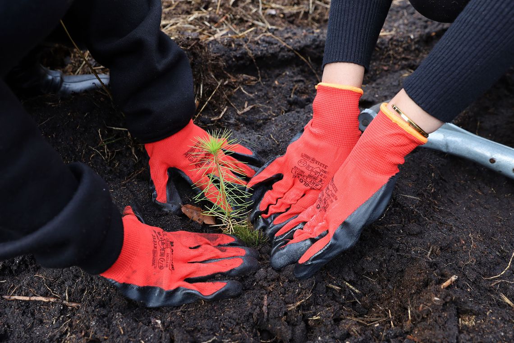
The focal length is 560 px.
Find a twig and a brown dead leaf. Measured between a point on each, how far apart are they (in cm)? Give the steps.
Twig: at (87, 61), depth ≈ 75.4 cm
Brown dead leaf: at (197, 215), depth ≈ 74.8 cm
Gap in the image plane ≈ 25.3 cm
Depth gap = 75.4 − 74.8 = 0.6 cm
Distance = √(gap in the image plane² + depth gap²) = √(25.3² + 0.6²) = 25.3 cm
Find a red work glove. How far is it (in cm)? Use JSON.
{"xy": [347, 198], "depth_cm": 65.1}
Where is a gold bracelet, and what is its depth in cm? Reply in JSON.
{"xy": [410, 122], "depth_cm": 61.6}
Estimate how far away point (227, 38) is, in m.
1.002
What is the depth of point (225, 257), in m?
0.679
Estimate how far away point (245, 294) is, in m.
0.645
